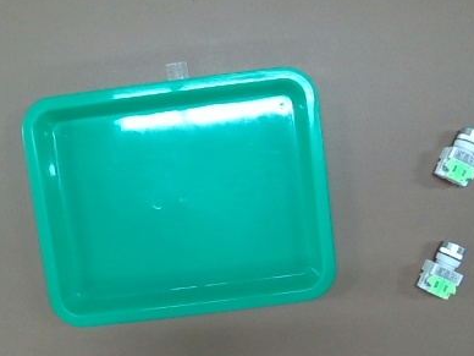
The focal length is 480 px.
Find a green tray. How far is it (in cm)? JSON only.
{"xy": [178, 209], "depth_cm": 56.2}
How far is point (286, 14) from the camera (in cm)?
54.2
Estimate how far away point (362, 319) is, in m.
0.58
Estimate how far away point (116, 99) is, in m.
0.52
